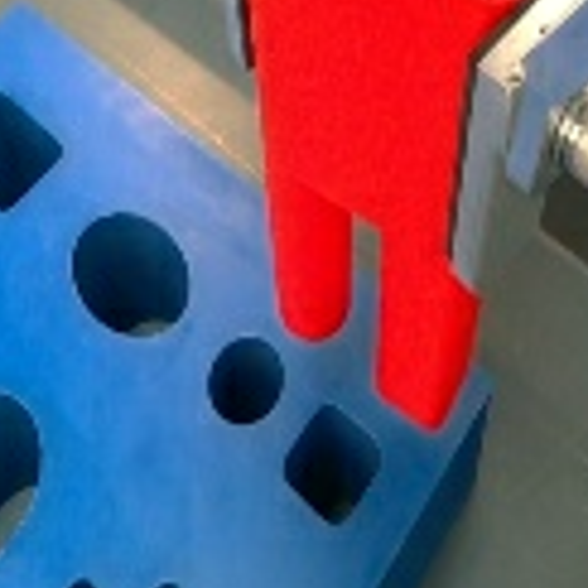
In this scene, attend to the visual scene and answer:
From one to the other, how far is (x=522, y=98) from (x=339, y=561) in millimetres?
121

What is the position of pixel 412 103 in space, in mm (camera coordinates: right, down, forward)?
(20, -24, 125)

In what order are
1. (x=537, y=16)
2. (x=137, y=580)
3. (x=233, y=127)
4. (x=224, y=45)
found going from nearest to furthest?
(x=537, y=16)
(x=137, y=580)
(x=233, y=127)
(x=224, y=45)

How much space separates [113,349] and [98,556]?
0.162 ft

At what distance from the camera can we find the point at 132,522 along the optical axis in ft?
0.689

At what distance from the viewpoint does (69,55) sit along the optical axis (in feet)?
0.976

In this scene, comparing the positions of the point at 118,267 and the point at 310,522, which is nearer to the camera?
the point at 310,522

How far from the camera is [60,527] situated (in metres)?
0.212

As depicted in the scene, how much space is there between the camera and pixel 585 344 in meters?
0.273

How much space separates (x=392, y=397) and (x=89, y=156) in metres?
0.142

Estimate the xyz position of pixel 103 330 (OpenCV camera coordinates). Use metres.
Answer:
(-0.059, 0.008, 0.239)

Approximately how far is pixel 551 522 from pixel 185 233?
0.464 ft

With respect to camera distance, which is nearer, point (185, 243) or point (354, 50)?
point (354, 50)

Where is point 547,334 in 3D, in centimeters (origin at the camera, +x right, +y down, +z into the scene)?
(9.5, 1.2, 27.7)

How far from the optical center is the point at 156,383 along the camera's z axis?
0.229 meters

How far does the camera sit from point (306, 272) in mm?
180

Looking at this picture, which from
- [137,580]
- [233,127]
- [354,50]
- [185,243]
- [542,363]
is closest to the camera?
[354,50]

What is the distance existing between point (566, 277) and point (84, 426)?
18.2cm

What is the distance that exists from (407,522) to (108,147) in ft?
0.485

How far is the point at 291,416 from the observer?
0.219 m

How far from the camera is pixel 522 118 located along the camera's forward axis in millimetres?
107

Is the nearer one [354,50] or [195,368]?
[354,50]

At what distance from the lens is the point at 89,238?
261mm
